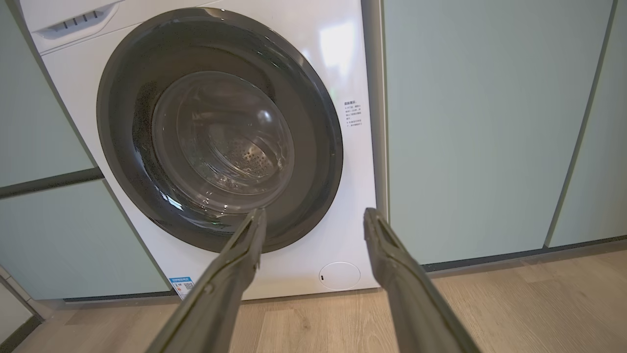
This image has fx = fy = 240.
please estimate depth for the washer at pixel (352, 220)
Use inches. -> Somewhere near 22.7 inches.
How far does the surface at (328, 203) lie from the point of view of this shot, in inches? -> 20.1 inches.
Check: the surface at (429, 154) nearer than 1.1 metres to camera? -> Yes
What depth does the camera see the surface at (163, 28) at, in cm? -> It's roughly 39.8 centimetres from the lens.
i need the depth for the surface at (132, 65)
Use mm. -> Roughly 421 millimetres.
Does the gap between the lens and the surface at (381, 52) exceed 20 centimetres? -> Yes
